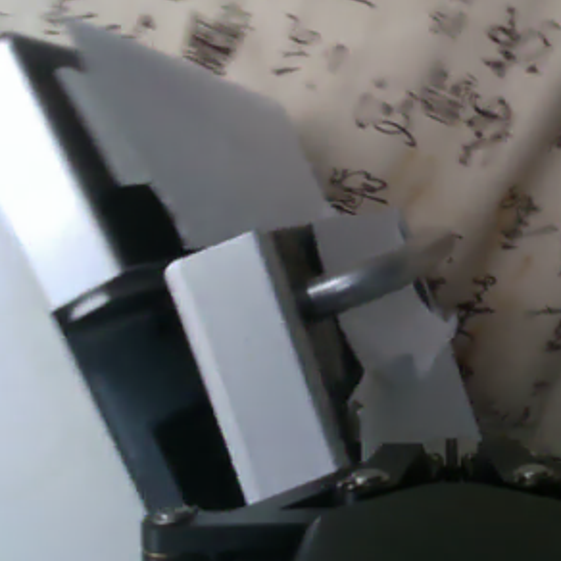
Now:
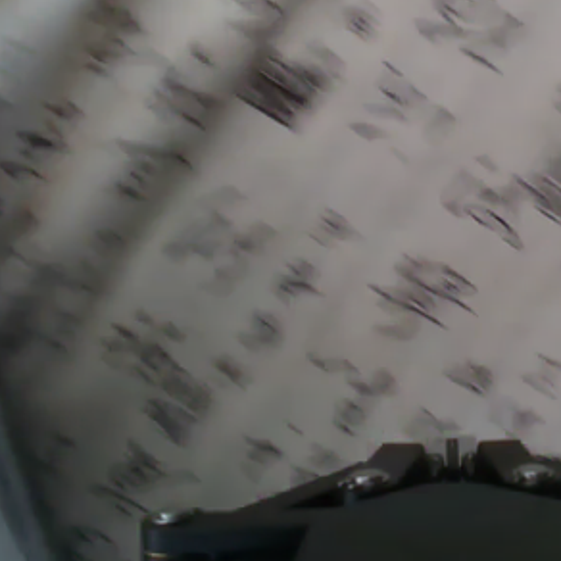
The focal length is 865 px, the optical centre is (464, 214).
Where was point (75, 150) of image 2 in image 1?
[499, 313]
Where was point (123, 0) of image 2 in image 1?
[523, 188]
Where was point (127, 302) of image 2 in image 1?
[557, 436]
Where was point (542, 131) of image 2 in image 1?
out of view
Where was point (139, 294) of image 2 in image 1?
[556, 430]
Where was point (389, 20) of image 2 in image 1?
out of view
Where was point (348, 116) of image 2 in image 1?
out of view
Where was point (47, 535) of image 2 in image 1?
out of view
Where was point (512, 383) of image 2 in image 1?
out of view
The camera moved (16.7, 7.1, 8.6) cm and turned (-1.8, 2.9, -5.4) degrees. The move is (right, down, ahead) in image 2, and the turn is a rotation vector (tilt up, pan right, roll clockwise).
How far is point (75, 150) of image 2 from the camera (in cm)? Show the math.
In image 1: (499, 313)
Lens distortion: small
With the camera's turn undone = (499, 313) rotated by (1.8, -2.9, 5.4) degrees = (447, 286)
Shift in x = 447 - 75 = 372 px
Pixels from centre = 447 - 464 = -17 px
Depth = (focal length * move right - pixels from centre * move ahead) / shift = (865 * 16.7 - (-17) * 8.6) / 372 = (14445.5 - (-146.2)) / 372 = 14591.7 / 372 = 39.2 cm
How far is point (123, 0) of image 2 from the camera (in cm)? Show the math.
In image 1: (523, 188)
Lens distortion: small
With the camera's turn undone = (523, 188) rotated by (1.8, -2.9, 5.4) degrees = (483, 164)
Shift in x = 483 - 123 = 360 px
Pixels from centre = 483 - 464 = 19 px
Depth = (focal length * move right - pixels from centre * move ahead) / shift = (865 * 16.7 - 19 * 8.6) / 360 = (14445.5 - 163.4) / 360 = 14282.1 / 360 = 39.7 cm
